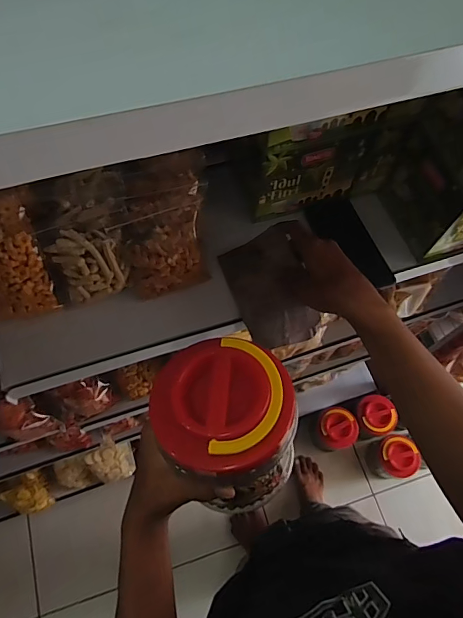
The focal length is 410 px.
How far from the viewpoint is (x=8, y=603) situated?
168.1 cm

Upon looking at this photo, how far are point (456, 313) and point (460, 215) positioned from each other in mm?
695

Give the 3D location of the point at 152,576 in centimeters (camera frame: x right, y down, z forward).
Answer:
(-8.5, 28.7, 44.5)

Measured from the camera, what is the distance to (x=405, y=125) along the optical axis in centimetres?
55.5

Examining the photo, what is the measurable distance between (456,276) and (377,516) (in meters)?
0.99

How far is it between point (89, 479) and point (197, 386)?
1.24m

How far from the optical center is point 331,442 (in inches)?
58.26

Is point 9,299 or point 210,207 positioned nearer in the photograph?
point 9,299

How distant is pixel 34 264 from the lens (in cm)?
50.3

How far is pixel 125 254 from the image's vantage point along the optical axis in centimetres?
53.2

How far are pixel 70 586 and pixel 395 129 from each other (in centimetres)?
174.0

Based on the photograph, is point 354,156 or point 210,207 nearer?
point 354,156

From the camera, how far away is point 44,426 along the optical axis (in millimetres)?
756

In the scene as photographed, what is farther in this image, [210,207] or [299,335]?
[210,207]

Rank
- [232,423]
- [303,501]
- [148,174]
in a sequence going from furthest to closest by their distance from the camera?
[303,501]
[148,174]
[232,423]

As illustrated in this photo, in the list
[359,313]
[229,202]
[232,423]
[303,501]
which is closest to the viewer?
[232,423]

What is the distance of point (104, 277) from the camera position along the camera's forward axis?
53.4 cm

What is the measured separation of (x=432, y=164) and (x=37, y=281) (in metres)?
0.53

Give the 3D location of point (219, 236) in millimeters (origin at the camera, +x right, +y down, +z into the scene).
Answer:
(-21, -122, 699)

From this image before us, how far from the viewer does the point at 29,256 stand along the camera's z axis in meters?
0.49

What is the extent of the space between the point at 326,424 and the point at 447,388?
1.12 metres

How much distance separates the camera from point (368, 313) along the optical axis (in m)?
0.47

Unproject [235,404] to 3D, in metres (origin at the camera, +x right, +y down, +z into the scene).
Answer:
(0.004, 0.090, 0.389)
